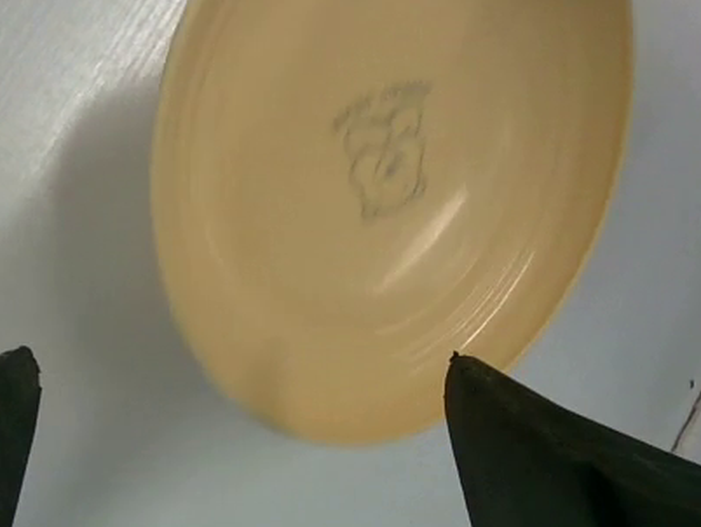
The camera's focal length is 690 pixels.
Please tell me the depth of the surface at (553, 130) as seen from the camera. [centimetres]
27cm
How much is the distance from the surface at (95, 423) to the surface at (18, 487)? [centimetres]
19cm
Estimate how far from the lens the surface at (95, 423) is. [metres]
0.31m
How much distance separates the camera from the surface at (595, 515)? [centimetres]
8cm
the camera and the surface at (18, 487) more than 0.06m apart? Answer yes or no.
yes
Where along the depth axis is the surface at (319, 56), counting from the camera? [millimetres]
208mm
